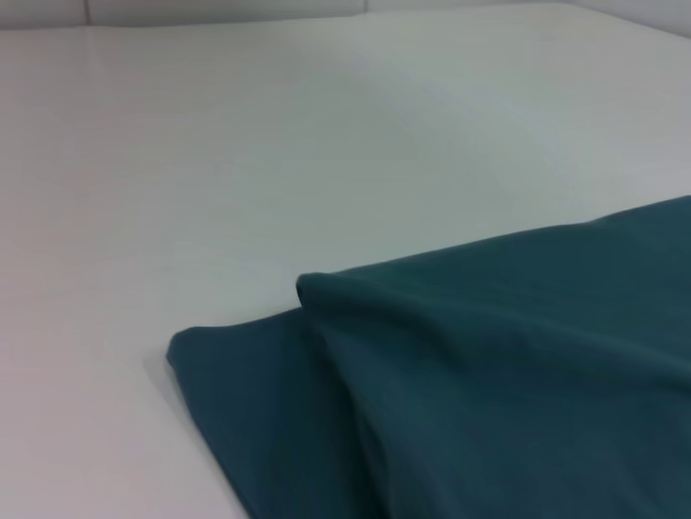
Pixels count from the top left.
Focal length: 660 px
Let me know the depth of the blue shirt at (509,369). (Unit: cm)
30.1 cm.
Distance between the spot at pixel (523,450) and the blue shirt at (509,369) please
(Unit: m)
0.043 m.
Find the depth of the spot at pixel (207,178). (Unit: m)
0.485 m.
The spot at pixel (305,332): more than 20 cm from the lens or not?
Yep.
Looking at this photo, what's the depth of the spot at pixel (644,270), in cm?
40.1 cm.
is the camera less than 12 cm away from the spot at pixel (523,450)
Nope.
